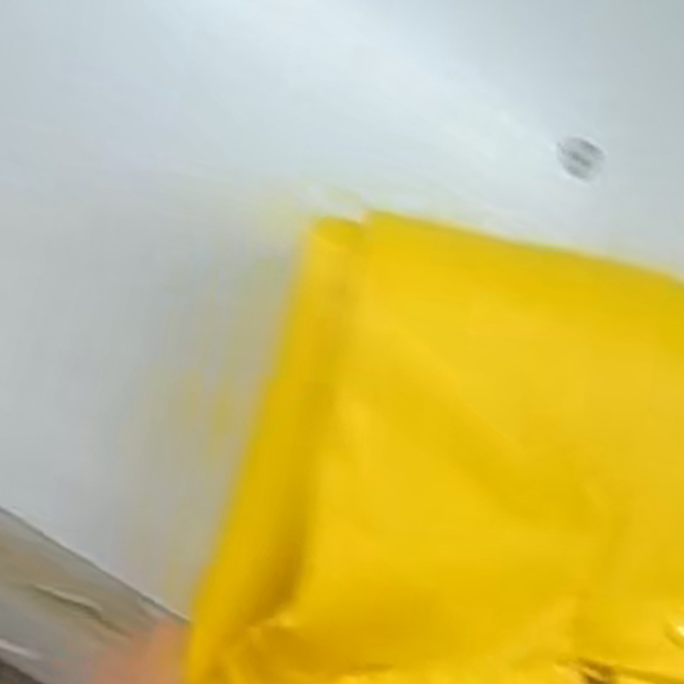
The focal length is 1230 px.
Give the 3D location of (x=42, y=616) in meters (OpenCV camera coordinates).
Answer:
(-0.112, 0.104, 0.464)

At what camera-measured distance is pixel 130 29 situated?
537mm

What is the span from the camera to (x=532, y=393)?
15.09 inches

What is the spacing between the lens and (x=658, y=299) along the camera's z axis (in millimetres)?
402

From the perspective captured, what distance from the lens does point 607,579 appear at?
37.8 centimetres

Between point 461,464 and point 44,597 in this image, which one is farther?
point 44,597

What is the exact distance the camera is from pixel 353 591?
0.374 m

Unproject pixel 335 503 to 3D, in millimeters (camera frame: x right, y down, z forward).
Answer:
(-2, 50, 376)

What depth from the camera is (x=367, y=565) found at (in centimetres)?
37.5

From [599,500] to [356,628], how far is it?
0.283 feet

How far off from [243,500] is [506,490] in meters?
0.086

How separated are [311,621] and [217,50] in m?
0.277

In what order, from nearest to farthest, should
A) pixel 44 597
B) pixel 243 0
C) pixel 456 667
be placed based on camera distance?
pixel 456 667 → pixel 44 597 → pixel 243 0

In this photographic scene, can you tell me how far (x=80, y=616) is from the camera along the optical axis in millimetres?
462

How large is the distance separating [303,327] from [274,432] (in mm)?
35

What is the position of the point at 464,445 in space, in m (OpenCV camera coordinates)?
(0.038, 0.032, 0.379)

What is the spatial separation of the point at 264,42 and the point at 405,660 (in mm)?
296

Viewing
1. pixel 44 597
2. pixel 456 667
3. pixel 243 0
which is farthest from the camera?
pixel 243 0

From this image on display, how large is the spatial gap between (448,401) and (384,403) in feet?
0.066

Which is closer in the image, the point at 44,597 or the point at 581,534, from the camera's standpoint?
the point at 581,534

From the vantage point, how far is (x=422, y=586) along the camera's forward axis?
376 millimetres

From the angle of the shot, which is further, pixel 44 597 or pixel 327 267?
pixel 44 597

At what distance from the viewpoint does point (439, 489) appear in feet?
1.241
